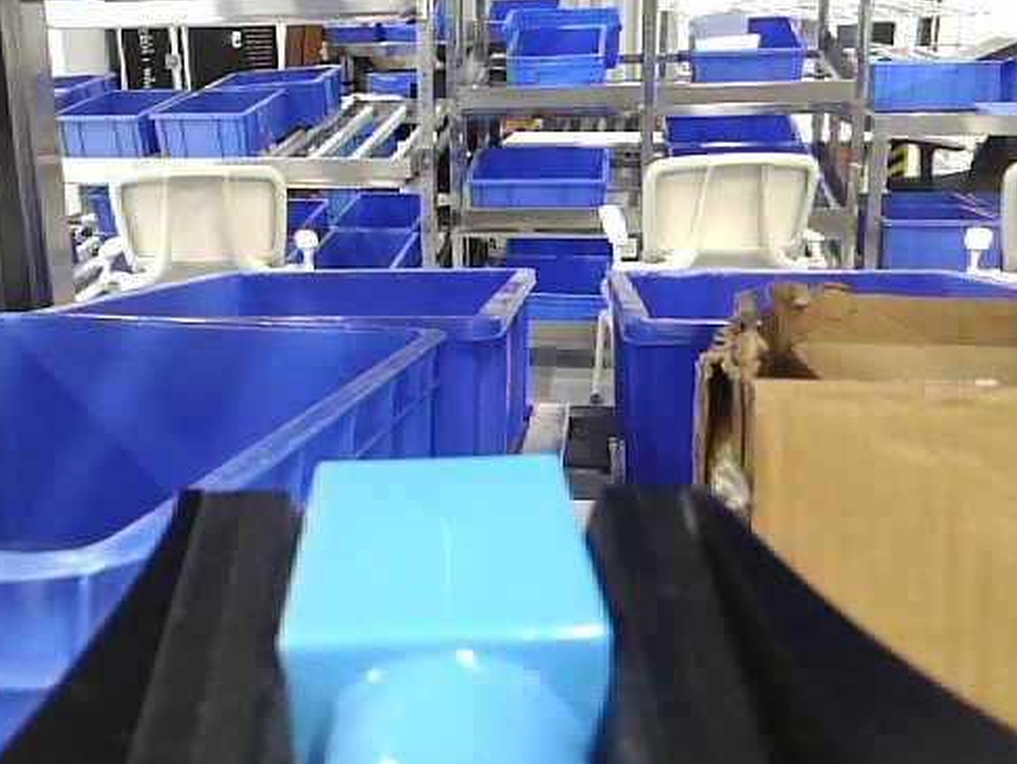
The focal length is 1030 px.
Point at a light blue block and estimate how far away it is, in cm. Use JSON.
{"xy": [440, 578], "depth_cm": 9.4}
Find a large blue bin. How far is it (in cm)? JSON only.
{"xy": [44, 507], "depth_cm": 69.3}
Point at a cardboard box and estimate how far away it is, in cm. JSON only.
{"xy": [942, 528], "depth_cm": 31.1}
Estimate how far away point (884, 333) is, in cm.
55.6
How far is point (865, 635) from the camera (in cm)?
8.5
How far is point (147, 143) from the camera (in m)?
2.635
